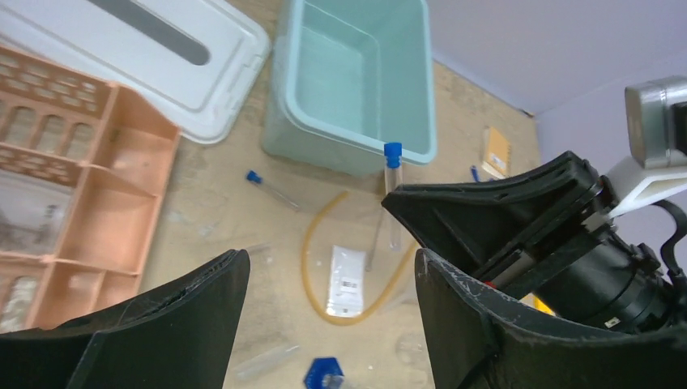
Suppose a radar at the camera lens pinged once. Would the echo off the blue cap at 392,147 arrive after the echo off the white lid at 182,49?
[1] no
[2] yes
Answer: 1
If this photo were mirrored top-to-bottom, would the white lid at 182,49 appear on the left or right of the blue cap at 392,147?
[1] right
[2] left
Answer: 2
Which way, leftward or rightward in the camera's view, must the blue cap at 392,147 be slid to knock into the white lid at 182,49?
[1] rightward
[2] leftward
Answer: 2
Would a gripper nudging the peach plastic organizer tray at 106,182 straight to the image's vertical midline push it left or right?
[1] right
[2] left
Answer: 1
